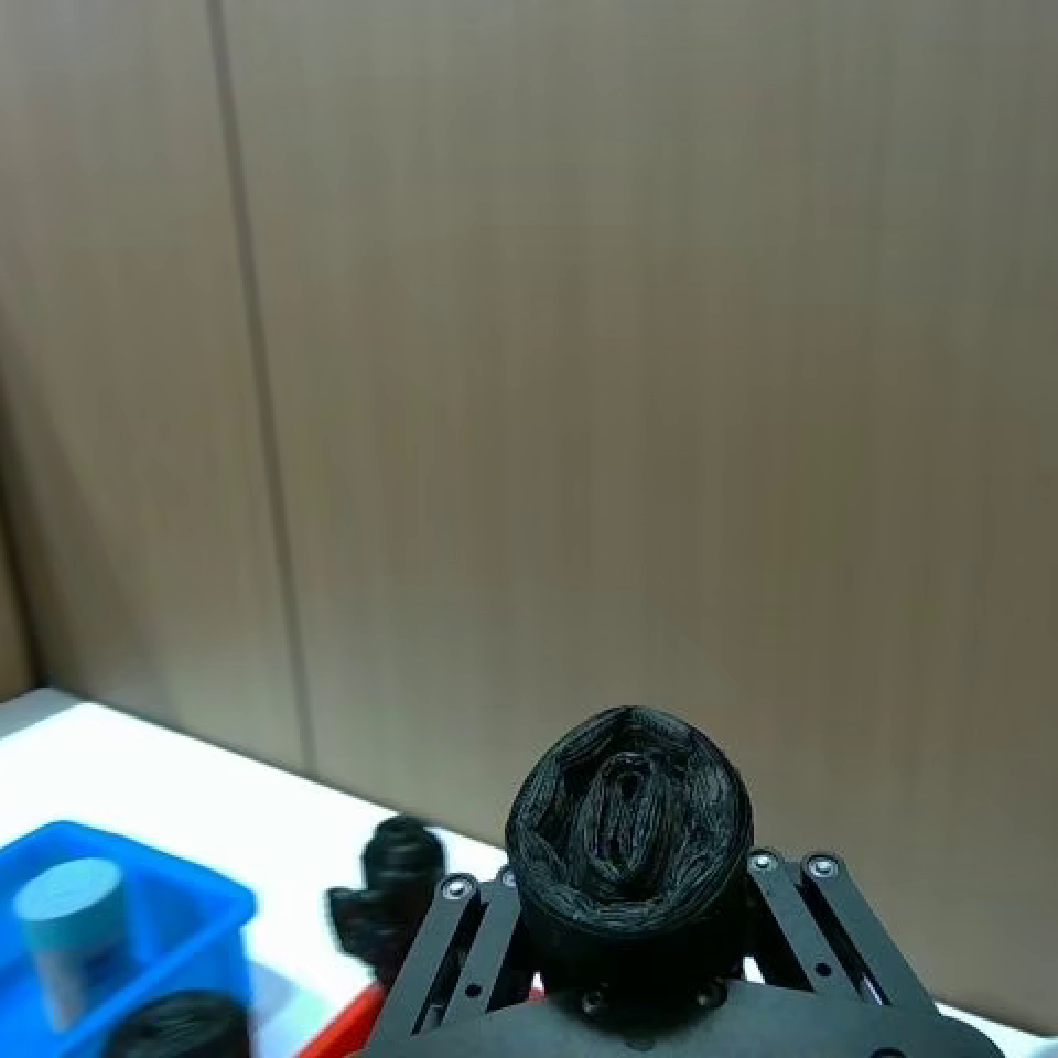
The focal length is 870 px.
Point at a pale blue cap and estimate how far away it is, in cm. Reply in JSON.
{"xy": [71, 909], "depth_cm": 44.6}
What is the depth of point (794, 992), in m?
0.120
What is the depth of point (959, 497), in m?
0.418
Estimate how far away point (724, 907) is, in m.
0.126
